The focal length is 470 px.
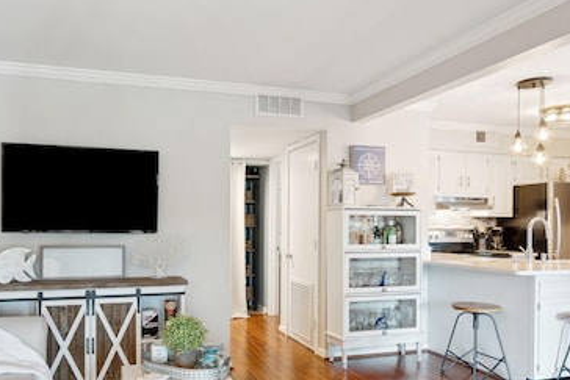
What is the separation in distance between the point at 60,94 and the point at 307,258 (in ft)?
9.24

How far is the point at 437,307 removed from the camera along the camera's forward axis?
465 cm

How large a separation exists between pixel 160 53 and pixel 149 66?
29 cm

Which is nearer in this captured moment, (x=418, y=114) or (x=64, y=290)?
(x=64, y=290)

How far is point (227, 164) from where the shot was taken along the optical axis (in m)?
4.11

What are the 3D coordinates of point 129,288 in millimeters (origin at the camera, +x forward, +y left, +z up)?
(3200, 1118, -706)

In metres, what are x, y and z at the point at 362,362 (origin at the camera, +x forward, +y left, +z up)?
(4.36, -0.71, -1.63)

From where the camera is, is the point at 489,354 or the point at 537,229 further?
the point at 537,229

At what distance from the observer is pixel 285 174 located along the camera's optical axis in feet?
18.2

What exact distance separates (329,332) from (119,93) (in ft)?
9.34

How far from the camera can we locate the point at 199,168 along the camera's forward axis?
402cm

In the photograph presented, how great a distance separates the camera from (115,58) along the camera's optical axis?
3461 millimetres

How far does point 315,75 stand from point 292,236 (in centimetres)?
201

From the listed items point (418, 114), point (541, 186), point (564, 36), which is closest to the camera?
point (564, 36)

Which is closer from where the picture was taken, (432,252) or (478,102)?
(478,102)

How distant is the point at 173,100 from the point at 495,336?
11.0ft

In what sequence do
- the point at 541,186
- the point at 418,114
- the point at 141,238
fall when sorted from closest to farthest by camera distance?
the point at 141,238 → the point at 418,114 → the point at 541,186

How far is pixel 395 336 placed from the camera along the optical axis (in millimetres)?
4424

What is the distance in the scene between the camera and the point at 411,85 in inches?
151

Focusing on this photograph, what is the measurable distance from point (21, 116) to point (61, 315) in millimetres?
1589

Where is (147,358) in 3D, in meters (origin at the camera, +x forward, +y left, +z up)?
(2.19, 0.68, -0.83)

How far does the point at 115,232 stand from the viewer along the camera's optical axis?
3637 millimetres

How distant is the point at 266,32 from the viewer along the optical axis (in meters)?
3.08
